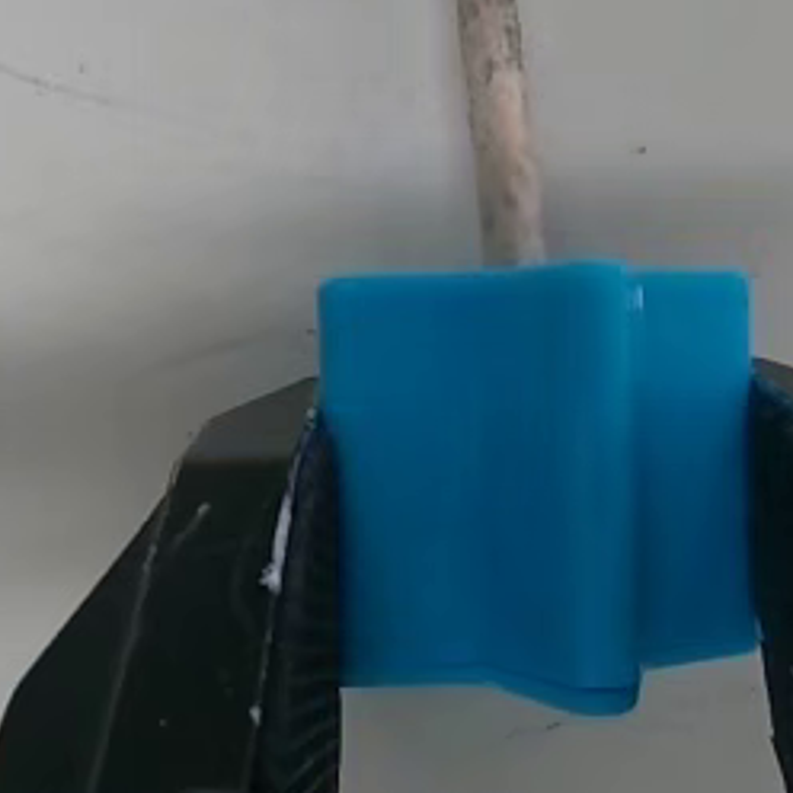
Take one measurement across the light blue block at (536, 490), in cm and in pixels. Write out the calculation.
Actual span ≈ 3.0 cm
Edges: (532, 267), (540, 702)
Apparent span = √((540 - 532)² + (702 - 267)²) = 435 px
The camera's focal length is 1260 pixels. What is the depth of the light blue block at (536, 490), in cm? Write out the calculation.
Depth = focal length × actual span / apparent span = 1260 × 3.0 / 435 = 8.7 cm
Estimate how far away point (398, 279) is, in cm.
8.9
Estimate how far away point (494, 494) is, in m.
0.09
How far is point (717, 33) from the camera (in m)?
0.11
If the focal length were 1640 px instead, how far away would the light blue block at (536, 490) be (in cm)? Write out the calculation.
Depth = focal length × actual span / apparent span = 1640 × 3.0 / 435 = 11.3 cm
